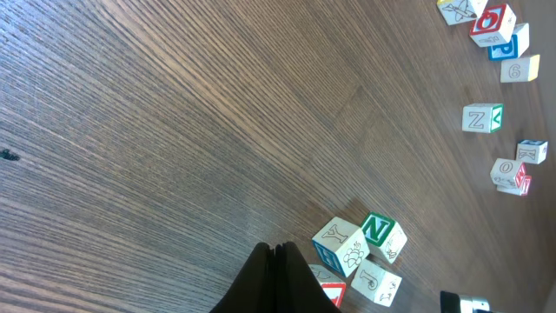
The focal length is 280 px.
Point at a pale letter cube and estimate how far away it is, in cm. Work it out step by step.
Location: (385, 236)
Edges: (371, 253), (392, 219)
Size in the image = sqrt((392 - 371)^2 + (253 - 219)^2) = 40 px
Real size ≈ 3.5 cm
Depth = focal length * real size / size in the image = 280 * 3.5 / 40 = 24.5 cm
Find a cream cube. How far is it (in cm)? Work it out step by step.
Location: (375, 282)
Edges: (356, 274), (395, 293)
Size in the image = sqrt((395 - 356)^2 + (293 - 274)^2) = 43 px
Real size ≈ 3.8 cm
Depth = focal length * real size / size in the image = 280 * 3.8 / 43 = 24.7 cm
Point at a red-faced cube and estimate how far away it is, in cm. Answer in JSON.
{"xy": [493, 26], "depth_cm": 29.9}
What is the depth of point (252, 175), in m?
0.194
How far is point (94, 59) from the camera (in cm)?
13.5
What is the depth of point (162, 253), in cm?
16.9
